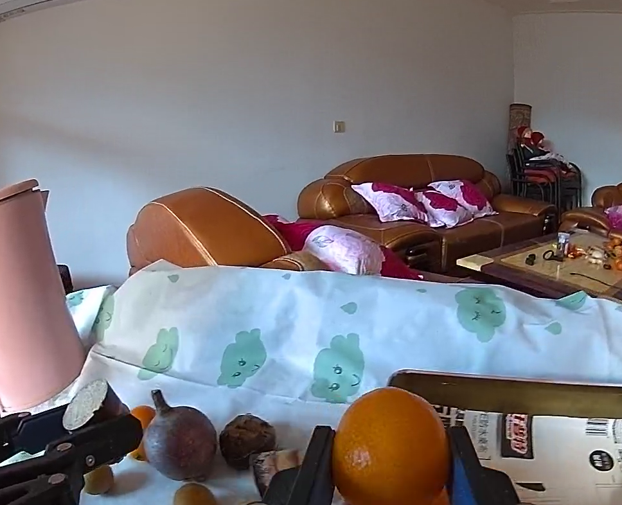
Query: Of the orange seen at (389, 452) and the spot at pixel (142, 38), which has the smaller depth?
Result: The orange seen at (389, 452) is closer to the camera.
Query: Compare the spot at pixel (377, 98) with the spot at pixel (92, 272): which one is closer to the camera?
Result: It looks like the spot at pixel (92, 272) is nearer.
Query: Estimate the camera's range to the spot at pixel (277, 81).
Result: It's roughly 2.6 m from the lens.
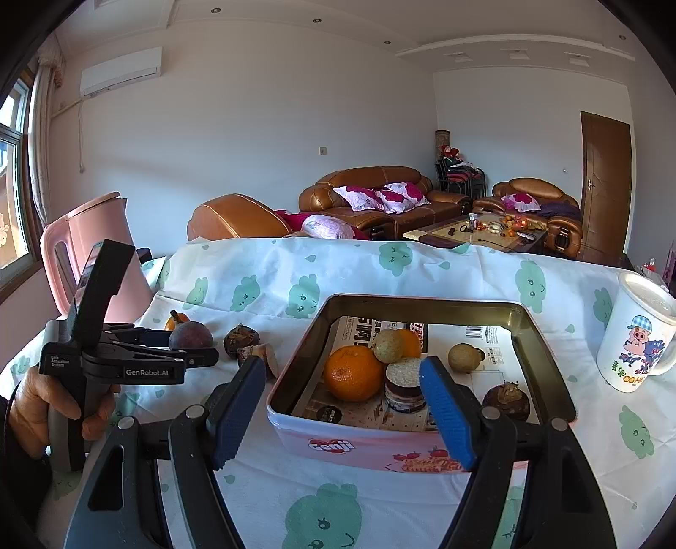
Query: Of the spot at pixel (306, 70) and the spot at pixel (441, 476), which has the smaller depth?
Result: The spot at pixel (441, 476) is closer to the camera.
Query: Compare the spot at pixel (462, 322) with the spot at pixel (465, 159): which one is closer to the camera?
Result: It looks like the spot at pixel (462, 322) is nearer.
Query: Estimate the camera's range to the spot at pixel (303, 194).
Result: It's roughly 2.6 m from the lens.
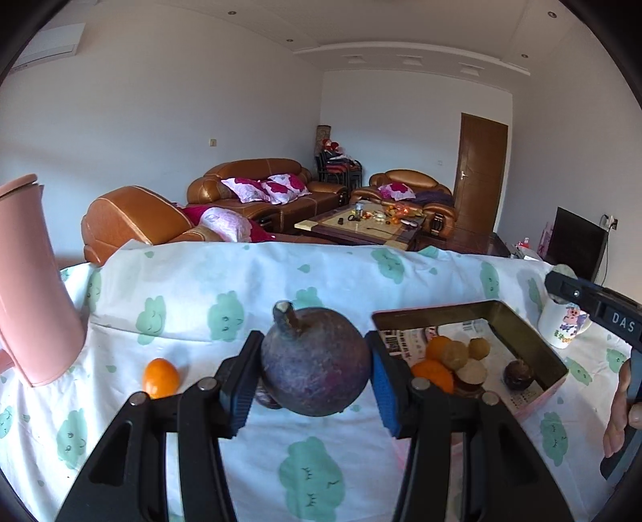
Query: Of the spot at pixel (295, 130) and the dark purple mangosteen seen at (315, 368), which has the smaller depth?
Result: The dark purple mangosteen seen at (315, 368) is closer to the camera.
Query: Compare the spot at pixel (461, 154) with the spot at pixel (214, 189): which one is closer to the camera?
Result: It looks like the spot at pixel (214, 189) is nearer.
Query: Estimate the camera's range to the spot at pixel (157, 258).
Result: It's roughly 0.3 m from the lens.
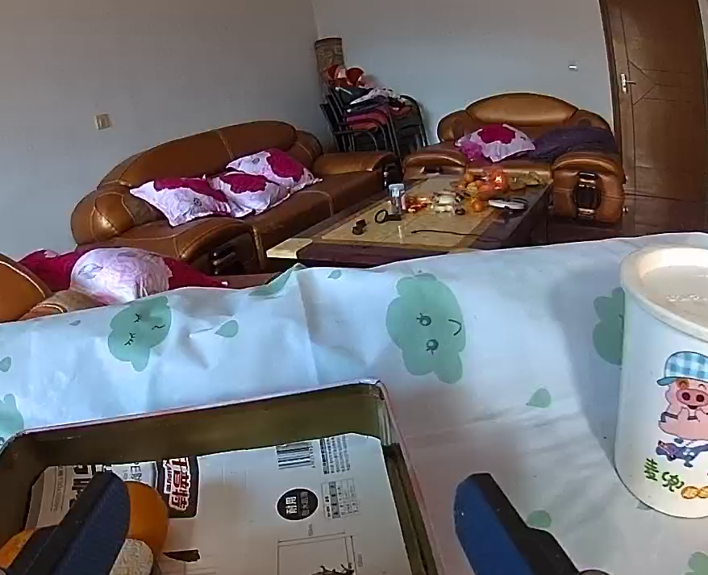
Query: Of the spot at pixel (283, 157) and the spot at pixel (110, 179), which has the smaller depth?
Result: The spot at pixel (110, 179) is closer to the camera.
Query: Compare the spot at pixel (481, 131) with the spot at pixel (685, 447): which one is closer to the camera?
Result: It looks like the spot at pixel (685, 447) is nearer.
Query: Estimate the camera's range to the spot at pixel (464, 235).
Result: It's roughly 1.6 m from the lens.
